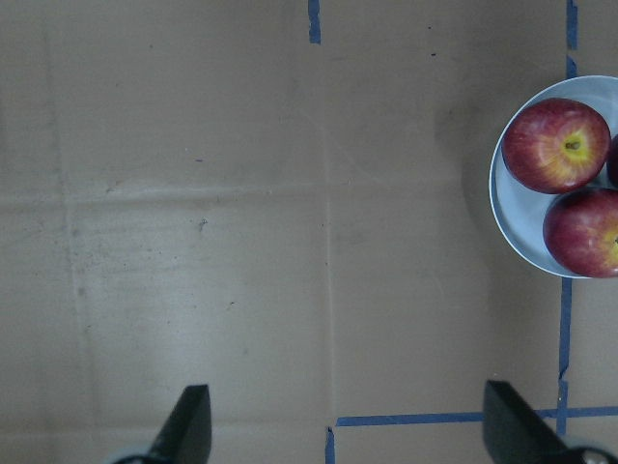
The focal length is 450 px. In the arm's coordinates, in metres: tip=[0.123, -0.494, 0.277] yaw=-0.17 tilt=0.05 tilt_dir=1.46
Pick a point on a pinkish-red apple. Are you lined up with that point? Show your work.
Pinkish-red apple: pixel (556, 140)
Where the gripper would land: (326, 276)
Offset right in the picture ≈ 0.181 m
Offset up in the picture ≈ 0.115 m
Picture right, in the arm's axes = (cos(yaw), sin(yaw)) = (cos(-0.17), sin(-0.17)) = (0.986, -0.169)
Picture up, in the arm's axes = (-sin(yaw), cos(yaw)) = (0.169, 0.986)
Move = offset right * picture right + offset up * picture up = 0.181 * (0.986, -0.169) + 0.115 * (0.169, 0.986) = (0.198, 0.083) m
Target = tip + move = (0.123, -0.494) + (0.198, 0.083) = (0.321, -0.411) m
Length of the move = sqrt(0.198^2 + 0.083^2) = 0.215 m
Lined up (within 0.02 m)? 0.215 >= 0.02, so no
